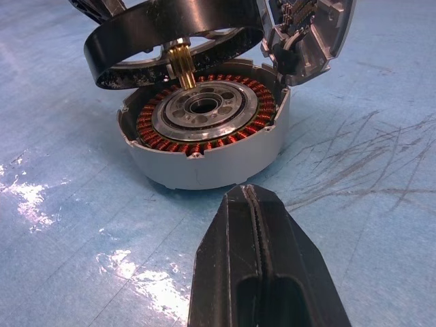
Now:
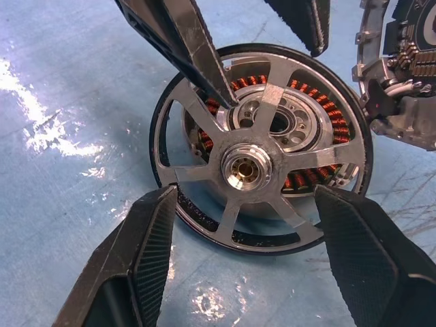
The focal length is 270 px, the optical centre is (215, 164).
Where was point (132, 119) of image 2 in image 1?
[93, 140]
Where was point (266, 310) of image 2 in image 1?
hidden
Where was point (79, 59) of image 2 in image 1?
[43, 109]
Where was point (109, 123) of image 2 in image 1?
[72, 148]
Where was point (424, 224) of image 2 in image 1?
[371, 154]
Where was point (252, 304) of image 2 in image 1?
hidden
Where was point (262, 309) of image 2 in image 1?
hidden
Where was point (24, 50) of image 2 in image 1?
out of view
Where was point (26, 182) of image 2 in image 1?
out of view
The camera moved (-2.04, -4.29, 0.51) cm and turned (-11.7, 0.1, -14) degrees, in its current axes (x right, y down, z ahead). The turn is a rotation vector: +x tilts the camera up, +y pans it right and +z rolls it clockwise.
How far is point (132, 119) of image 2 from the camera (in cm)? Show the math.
In image 1: (93, 140)
Lens distortion: small
Without the rotation = (93, 140) rotated by (11.7, -0.1, 14) degrees = (103, 52)
Parallax in y = 52 - 119 = -67 px
Pixels from centre = 52 - 164 = -112 px
Depth = (focal length · move down - pixels from centre · move ahead) / parallax = (270 · (-4.29) - (-112) · 0.51) / (-67) = (-1158.3 - (-57.12)) / (-67) = -1101.18 / (-67) = 16.4 cm
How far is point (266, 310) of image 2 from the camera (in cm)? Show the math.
In image 1: hidden, so can't triangulate
Depth by eye ≈ 11.0 cm
